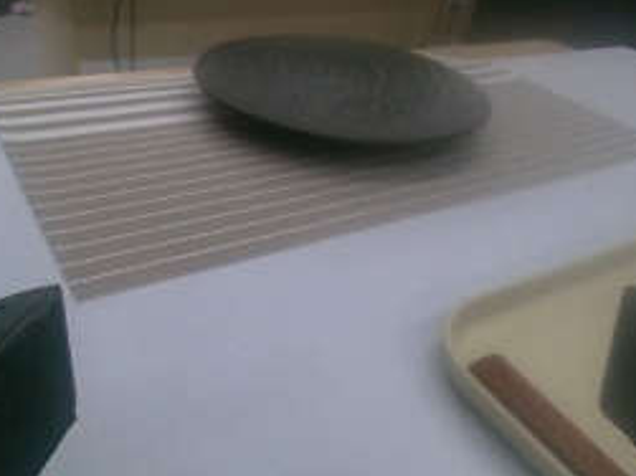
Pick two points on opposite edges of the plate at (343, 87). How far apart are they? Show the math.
Physical size ≈ 20.4 cm
Opposite edges: (193, 67), (489, 110)
Apparent size = sqrt((489 - 193)^2 + (110 - 67)^2) = 299 px
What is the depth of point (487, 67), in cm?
53.4
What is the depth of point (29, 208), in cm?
26.6
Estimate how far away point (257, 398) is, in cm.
19.3
